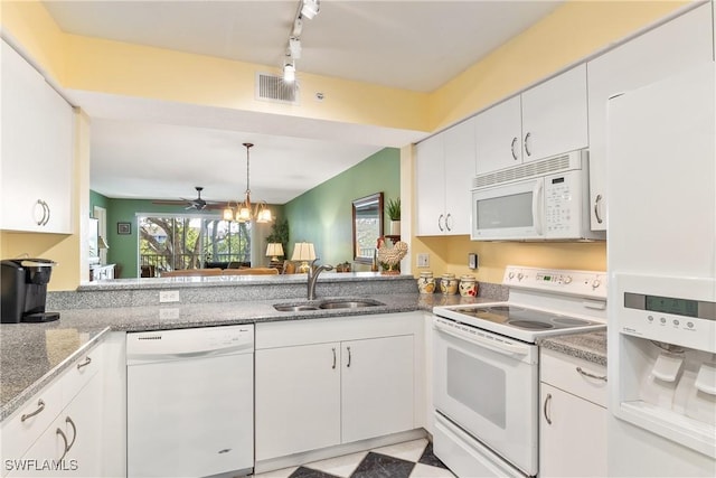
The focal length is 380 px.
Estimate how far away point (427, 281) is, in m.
2.91
